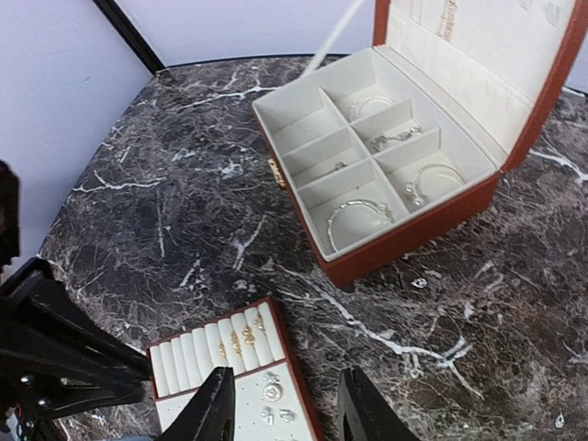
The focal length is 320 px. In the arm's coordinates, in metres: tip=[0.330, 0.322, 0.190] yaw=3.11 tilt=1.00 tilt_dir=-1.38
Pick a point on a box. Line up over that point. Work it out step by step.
Box: at (432, 142)
Going straight down, the gripper lands at: (354, 381)
Error right in the image ≈ 0.107 m
Error up in the image ≈ 0.214 m
Image right, in the arm's axes = (cos(yaw), sin(yaw)) = (cos(3.11), sin(3.11)) = (-1.000, 0.032)
Image up, in the arm's axes = (-sin(yaw), cos(yaw)) = (-0.032, -1.000)
Move = error right × image right + error up × image up = 0.107 × (-1.000, 0.032) + 0.214 × (-0.032, -1.000) = (-0.114, -0.211) m
New position = tip + move = (0.330, 0.322) + (-0.114, -0.211) = (0.216, 0.111) m
Length of the move = √((-0.114)² + (-0.211)²) = 0.240 m
Already lined up (within 0.02 m)? 0.240 ≥ 0.02, so no
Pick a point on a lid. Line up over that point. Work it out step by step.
Lid: at (499, 55)
Going straight down, the gripper lands at: (354, 381)
Error right in the image ≈ 0.166 m
Error up in the image ≈ 0.207 m
Image right, in the arm's axes = (cos(yaw), sin(yaw)) = (cos(3.11), sin(3.11)) = (-1.000, 0.032)
Image up, in the arm's axes = (-sin(yaw), cos(yaw)) = (-0.032, -1.000)
Move = error right × image right + error up × image up = 0.166 × (-1.000, 0.032) + 0.207 × (-0.032, -1.000) = (-0.173, -0.202) m
New position = tip + move = (0.330, 0.322) + (-0.173, -0.202) = (0.157, 0.120) m
Length of the move = √((-0.173)² + (-0.202)²) = 0.266 m
Already lined up (within 0.02 m)? 0.266 ≥ 0.02, so no
